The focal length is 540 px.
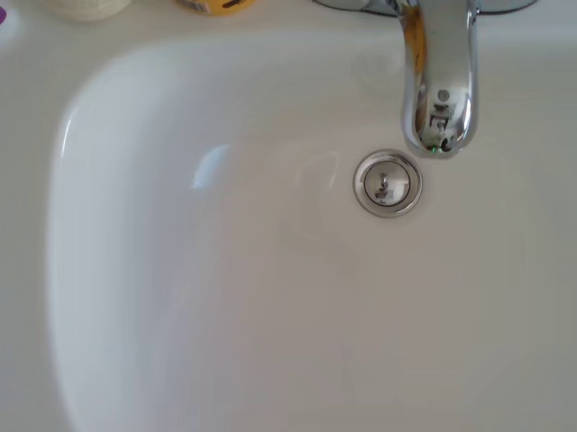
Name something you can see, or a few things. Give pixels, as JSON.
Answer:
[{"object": "drain", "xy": [387, 184]}]

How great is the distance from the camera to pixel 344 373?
1.414 feet

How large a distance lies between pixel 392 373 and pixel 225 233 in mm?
175

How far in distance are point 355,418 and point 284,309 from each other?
0.10 m

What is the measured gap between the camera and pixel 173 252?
0.44m

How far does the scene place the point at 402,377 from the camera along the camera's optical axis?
429 mm

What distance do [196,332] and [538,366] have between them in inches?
10.66

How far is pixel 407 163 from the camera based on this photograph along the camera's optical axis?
1.460 ft

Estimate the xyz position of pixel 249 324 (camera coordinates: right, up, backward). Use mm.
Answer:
(-38, -85, -437)

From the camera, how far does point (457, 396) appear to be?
0.43 m

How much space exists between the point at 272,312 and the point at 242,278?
3.7cm

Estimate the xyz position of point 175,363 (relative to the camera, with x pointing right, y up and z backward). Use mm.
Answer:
(-96, -115, -434)

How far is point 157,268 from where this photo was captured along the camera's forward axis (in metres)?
0.43

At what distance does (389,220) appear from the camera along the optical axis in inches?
17.45

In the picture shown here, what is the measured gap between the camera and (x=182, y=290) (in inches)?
17.27
